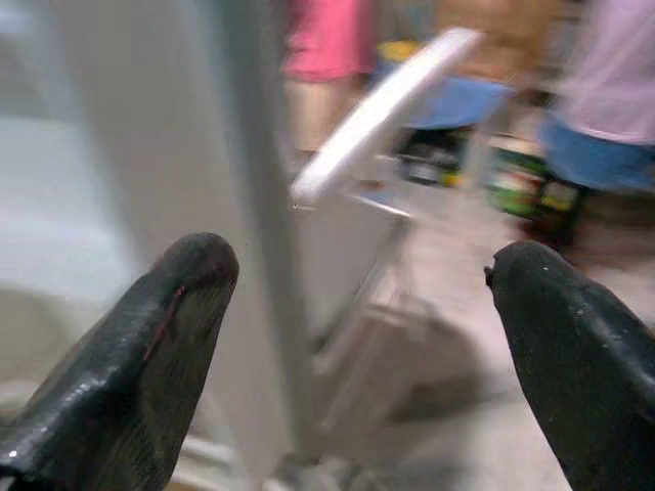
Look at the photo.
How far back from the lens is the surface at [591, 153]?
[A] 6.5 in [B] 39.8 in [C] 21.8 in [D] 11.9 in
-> B
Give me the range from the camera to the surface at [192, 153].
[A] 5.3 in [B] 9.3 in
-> B
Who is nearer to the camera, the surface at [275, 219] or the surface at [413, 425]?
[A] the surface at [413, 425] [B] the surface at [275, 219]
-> B
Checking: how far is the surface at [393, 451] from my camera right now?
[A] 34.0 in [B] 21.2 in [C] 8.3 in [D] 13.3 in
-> A
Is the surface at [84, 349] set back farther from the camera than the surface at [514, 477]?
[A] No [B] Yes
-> A
